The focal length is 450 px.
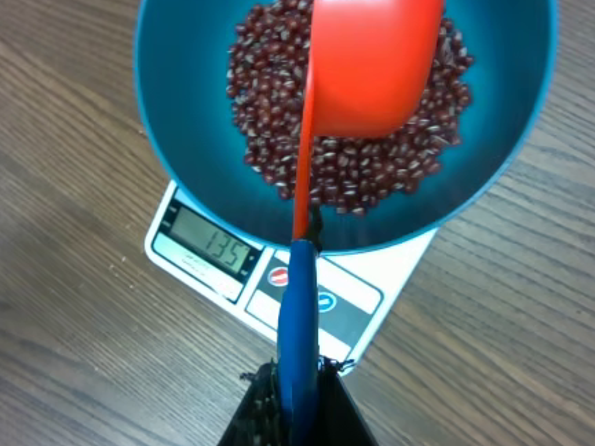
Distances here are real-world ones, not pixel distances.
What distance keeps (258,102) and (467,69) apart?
10.4 centimetres

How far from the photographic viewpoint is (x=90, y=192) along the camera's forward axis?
0.31 m

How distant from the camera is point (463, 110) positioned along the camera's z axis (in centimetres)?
21.4

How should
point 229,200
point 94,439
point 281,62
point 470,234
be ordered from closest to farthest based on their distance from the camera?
point 229,200 → point 281,62 → point 470,234 → point 94,439

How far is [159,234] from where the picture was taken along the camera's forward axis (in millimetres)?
283

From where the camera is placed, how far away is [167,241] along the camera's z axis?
282mm

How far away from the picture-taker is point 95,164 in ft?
1.03

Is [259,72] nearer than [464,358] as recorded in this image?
Yes

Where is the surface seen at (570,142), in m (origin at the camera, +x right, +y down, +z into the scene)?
(0.152, -0.045, 0.243)

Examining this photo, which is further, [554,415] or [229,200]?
[554,415]

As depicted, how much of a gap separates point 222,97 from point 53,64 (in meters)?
0.17

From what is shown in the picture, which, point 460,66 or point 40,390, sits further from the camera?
point 40,390

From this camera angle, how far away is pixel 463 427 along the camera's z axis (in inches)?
10.07

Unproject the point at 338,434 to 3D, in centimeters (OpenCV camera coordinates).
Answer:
(0.6, 3.0, 6.3)

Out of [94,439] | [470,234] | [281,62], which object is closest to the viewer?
[281,62]

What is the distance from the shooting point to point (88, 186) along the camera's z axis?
0.32 metres

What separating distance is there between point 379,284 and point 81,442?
9.47 inches

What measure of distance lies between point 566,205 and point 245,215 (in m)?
0.18

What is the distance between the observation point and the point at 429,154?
21.6cm

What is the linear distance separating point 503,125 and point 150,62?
0.497 feet

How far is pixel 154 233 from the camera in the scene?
0.28m

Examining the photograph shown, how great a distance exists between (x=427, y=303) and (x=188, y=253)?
14.8 cm

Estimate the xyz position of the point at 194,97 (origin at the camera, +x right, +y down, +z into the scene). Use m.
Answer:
(-0.050, -0.061, 0.219)
